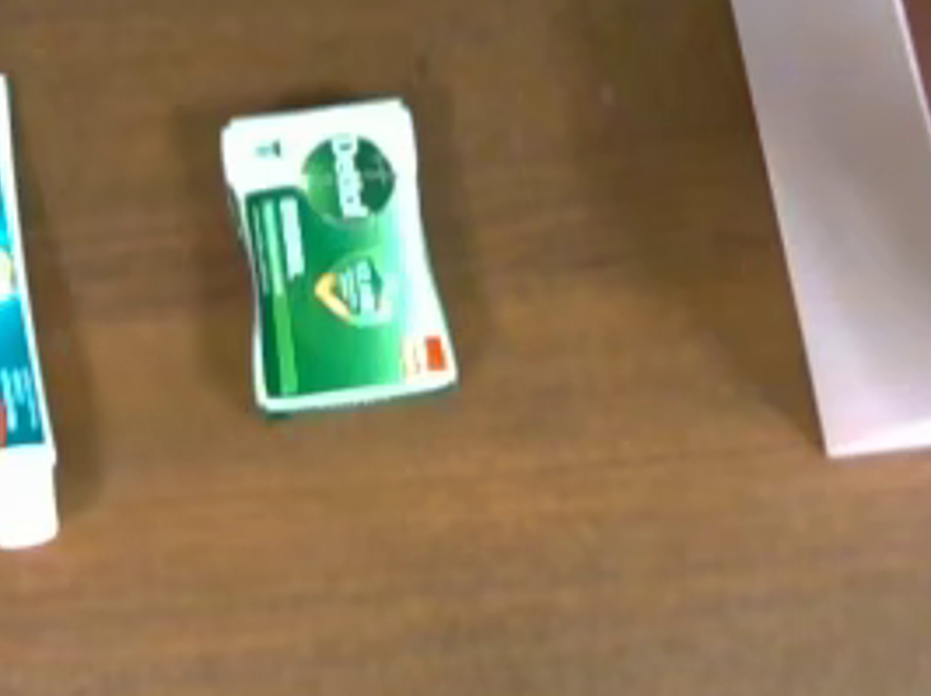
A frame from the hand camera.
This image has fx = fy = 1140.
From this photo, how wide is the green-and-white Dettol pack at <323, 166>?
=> That'd be about 4.9 cm.
